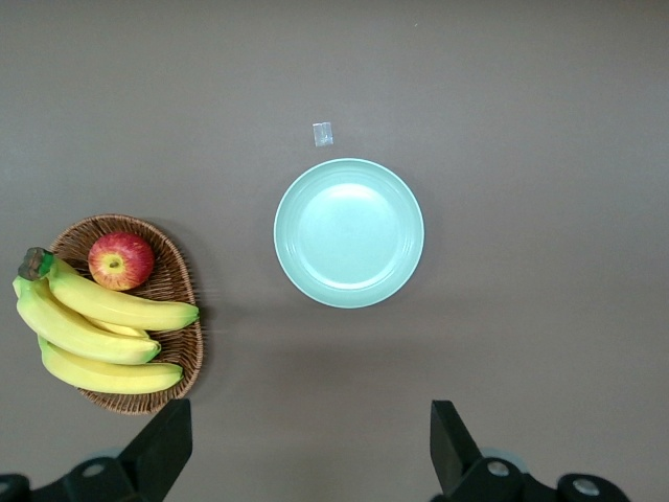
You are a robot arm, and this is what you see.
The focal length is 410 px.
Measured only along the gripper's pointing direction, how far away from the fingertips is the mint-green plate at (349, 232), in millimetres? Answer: 395 mm
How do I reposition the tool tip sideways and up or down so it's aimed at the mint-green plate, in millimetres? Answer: Right by 26 mm and up by 59 mm
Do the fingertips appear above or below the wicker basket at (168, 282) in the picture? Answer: Below
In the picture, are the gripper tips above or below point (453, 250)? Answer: Below
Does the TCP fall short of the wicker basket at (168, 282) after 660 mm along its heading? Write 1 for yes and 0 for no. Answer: 0
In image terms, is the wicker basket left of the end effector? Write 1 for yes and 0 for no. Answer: 1
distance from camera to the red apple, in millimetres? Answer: 489 mm
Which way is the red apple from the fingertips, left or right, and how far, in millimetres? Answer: Left by 252 mm
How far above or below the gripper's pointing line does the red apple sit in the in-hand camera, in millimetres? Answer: Up by 30 mm
